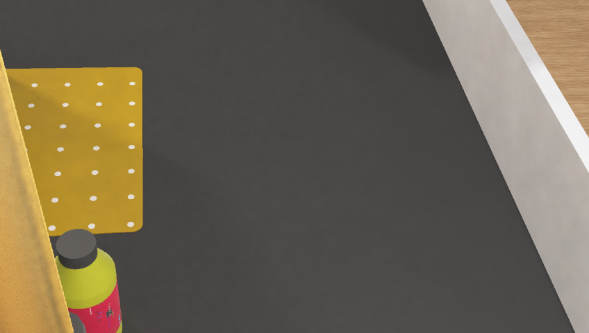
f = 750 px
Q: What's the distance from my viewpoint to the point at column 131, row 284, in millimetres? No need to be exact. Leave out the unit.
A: 698
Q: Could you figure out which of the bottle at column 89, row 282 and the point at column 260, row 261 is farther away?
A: point at column 260, row 261
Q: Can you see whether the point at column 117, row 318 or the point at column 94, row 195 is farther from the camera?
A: point at column 94, row 195
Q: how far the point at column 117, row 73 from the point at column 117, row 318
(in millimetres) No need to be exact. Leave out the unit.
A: 380
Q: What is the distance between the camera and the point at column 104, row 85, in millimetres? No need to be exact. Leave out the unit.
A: 901
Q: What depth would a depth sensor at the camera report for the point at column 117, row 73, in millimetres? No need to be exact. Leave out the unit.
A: 919
